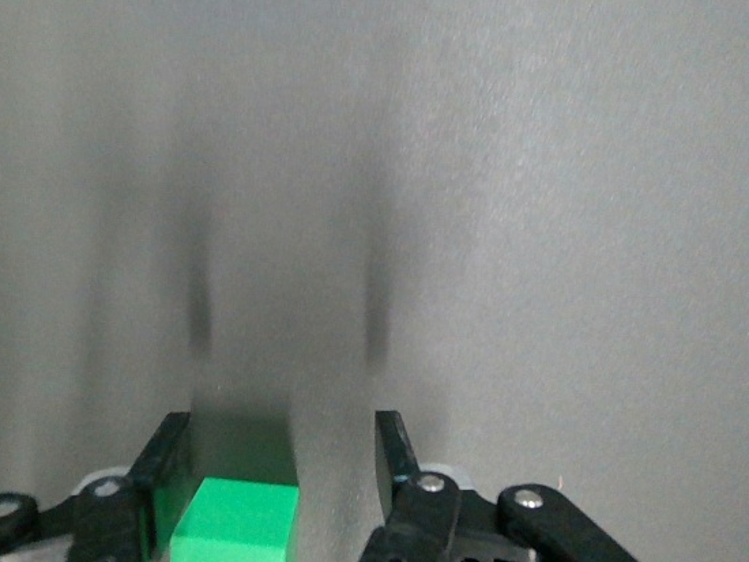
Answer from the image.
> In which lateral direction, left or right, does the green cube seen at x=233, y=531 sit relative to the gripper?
Left, I think.
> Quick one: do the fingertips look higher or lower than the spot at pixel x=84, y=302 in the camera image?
The fingertips are lower in the camera image.
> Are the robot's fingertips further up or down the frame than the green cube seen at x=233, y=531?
The robot's fingertips are further up in the frame.
